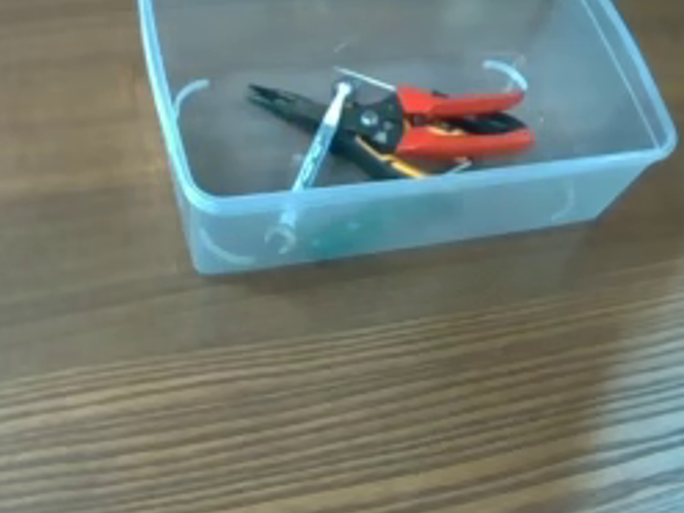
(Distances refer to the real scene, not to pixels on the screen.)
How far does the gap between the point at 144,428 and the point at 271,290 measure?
0.11 m

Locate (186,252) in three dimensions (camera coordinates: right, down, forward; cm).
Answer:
(-9.3, -0.3, 55.7)

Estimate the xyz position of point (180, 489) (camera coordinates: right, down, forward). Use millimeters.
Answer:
(-84, 123, 485)

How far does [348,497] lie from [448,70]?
0.34 meters

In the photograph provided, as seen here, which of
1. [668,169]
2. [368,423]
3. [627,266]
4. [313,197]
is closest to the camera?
[313,197]

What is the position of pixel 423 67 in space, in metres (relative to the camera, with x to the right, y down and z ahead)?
(0.063, -0.142, 0.671)

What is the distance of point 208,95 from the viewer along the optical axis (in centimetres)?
62.1

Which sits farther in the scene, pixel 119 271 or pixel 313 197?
pixel 119 271

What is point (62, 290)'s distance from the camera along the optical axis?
1.741ft

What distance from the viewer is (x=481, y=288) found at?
58.2 cm

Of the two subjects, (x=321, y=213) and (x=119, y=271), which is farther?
(x=119, y=271)

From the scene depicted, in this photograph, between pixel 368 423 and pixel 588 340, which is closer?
pixel 368 423

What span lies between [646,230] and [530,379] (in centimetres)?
16.0

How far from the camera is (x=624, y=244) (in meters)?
0.62

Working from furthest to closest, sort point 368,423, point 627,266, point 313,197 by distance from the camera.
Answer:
point 627,266 → point 368,423 → point 313,197

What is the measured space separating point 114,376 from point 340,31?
28.5 centimetres

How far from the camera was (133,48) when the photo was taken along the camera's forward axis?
63.2 cm

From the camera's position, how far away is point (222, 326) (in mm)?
537

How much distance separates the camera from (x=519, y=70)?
68.9cm

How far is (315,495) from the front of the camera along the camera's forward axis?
495 millimetres

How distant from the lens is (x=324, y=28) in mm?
625

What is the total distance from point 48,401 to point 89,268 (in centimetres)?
8.3

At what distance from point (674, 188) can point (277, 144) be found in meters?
0.30
